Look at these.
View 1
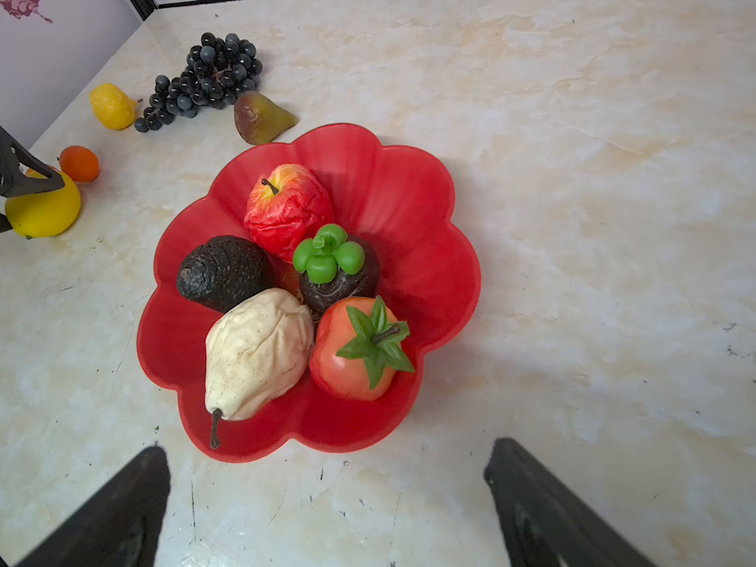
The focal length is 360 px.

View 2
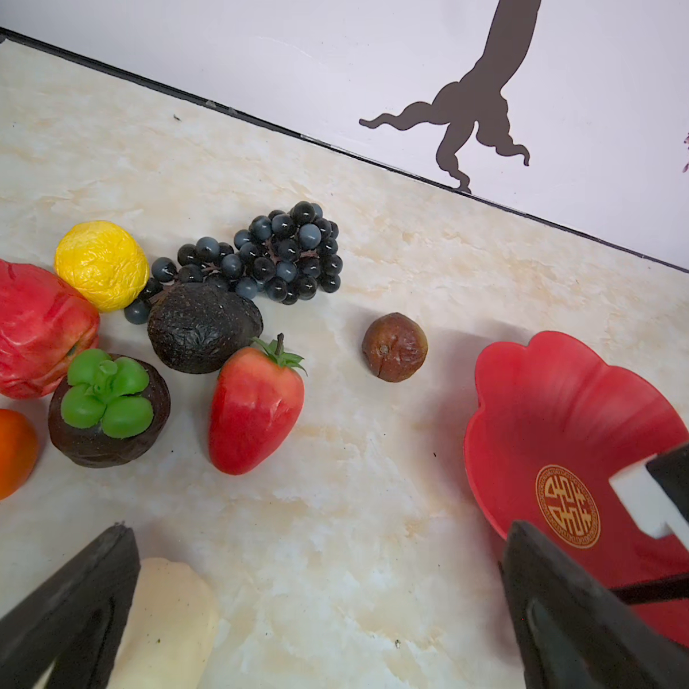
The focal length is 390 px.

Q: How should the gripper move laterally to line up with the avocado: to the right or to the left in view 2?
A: Left
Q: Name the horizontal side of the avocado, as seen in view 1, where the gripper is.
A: Right
